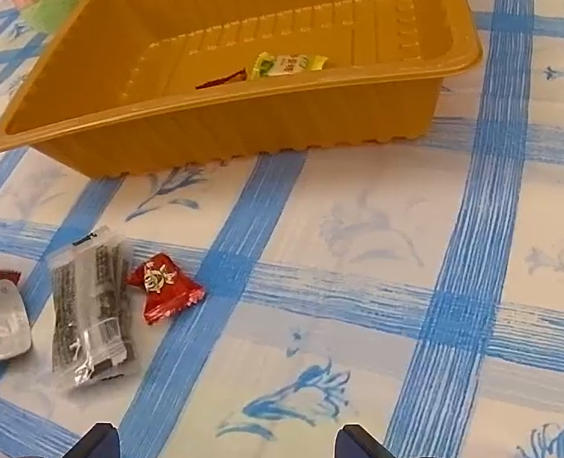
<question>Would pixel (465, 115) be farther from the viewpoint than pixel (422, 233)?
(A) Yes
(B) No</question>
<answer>(A) Yes</answer>
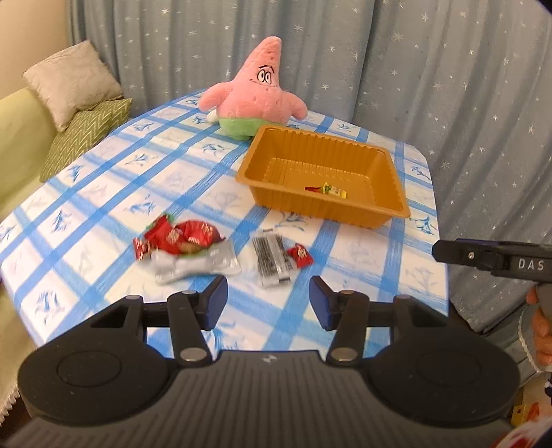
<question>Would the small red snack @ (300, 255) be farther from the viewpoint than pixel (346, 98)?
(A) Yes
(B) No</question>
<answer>(B) No</answer>
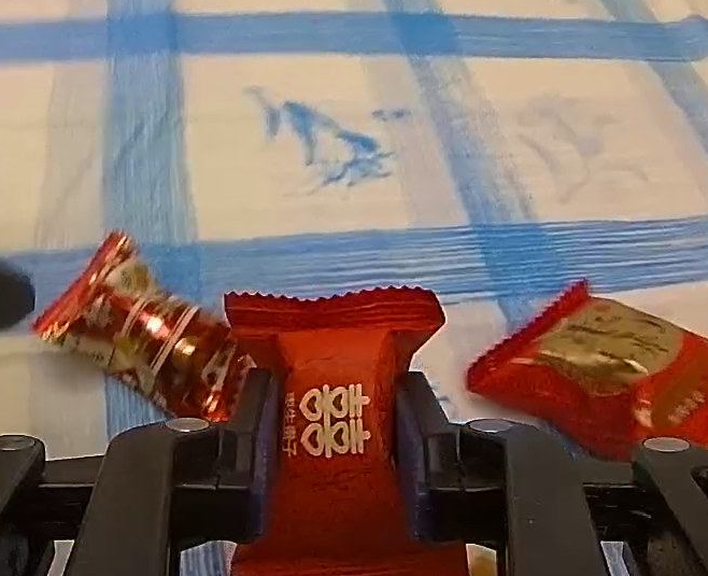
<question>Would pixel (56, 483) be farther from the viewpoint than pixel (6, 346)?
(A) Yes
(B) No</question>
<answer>(B) No</answer>
